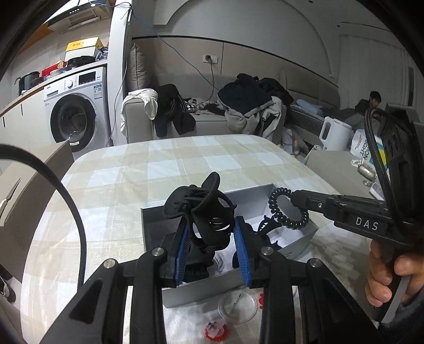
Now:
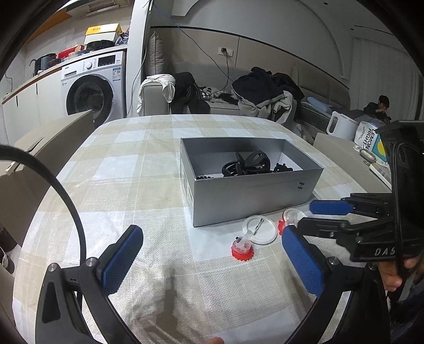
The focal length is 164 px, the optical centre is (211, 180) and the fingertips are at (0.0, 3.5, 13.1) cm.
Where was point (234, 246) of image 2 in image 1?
[207, 332]
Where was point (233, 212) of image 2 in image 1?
[207, 293]
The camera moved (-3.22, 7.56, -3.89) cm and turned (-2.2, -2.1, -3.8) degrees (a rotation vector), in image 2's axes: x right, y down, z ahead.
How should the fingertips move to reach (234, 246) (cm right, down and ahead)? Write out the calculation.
In image 1: (207, 332)
Lens distortion: too large to triangulate
Depth ≈ 15.2 cm
Right of the camera ≈ 2.3 cm
Down from the camera ≈ 6.5 cm
Offset = (right, down, depth) − fingertips = (2.3, 6.5, 15.2) − (0.0, 3.5, 13.1) = (2.3, 3.0, 2.1) cm
Between the fingers? no
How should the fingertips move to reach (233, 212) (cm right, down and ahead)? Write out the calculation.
In image 1: (207, 293)
Lens distortion: too large to triangulate
Depth ≈ 18.0 cm
Right of the camera = (x − centre x) × depth / focal length = (233 − 211) × 18.0 / 164 = 2.4 cm
Down from the camera = (y − centre y) × depth / focal length = (212 − 180) × 18.0 / 164 = 3.5 cm
Offset = (right, down, depth) − fingertips = (2.4, 3.5, 18.0) − (0.0, 3.5, 13.1) = (2.4, 0.0, 4.9) cm
Between the fingers? no
